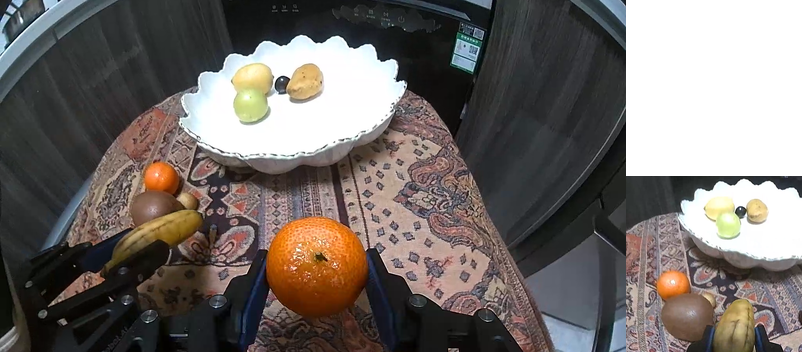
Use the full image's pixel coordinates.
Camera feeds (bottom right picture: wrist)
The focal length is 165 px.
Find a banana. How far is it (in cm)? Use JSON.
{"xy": [735, 334], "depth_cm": 10.4}
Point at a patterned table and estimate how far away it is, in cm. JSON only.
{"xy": [629, 267], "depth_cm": 26.5}
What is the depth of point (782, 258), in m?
0.184
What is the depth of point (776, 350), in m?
0.089
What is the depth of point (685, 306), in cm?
16.8
